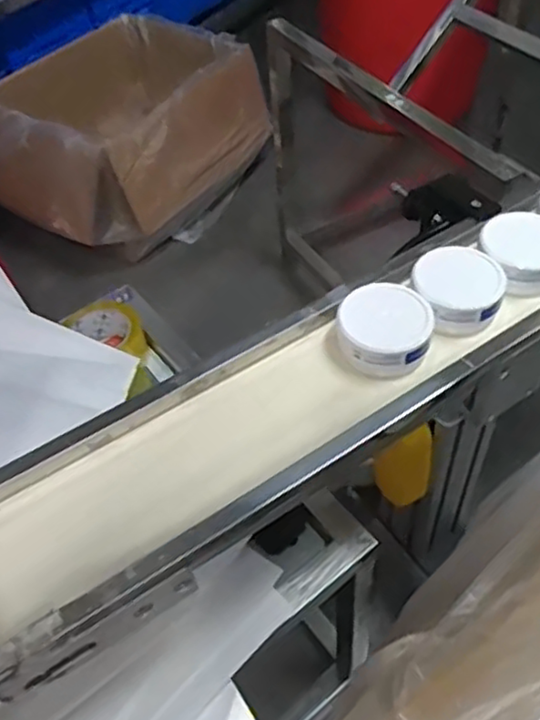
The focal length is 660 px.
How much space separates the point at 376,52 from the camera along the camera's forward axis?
5.017ft

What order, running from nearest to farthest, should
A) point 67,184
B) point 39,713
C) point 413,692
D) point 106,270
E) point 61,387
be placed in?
point 413,692 → point 39,713 → point 61,387 → point 67,184 → point 106,270

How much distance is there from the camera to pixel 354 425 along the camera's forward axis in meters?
0.494

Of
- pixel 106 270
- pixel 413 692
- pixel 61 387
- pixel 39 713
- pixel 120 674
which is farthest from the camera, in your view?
pixel 106 270

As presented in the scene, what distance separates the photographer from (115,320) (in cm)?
87.4

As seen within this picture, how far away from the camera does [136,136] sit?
1.324 metres

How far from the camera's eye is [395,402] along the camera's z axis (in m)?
0.501

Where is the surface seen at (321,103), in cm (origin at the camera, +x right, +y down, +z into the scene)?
(14.1, -69.6, 176.0)

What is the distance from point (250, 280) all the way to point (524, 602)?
4.401ft

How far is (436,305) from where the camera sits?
0.549 m

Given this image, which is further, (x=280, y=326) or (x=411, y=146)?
(x=411, y=146)

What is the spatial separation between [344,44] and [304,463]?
1321 millimetres

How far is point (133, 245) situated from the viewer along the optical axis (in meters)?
1.480

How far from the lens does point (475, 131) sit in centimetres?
161.2

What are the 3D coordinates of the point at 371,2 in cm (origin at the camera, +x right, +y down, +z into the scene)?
(23.2, -82.0, 147.5)

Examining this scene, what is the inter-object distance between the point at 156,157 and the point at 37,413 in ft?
2.831

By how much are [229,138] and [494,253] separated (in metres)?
1.056

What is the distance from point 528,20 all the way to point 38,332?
4.081 feet

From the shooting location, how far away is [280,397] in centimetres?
53.6

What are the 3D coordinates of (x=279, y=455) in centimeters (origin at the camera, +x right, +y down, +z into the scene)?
(0.7, 7.0, 49.3)

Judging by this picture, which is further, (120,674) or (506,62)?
(506,62)

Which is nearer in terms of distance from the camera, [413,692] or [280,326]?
[413,692]

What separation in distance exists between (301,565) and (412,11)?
1323mm
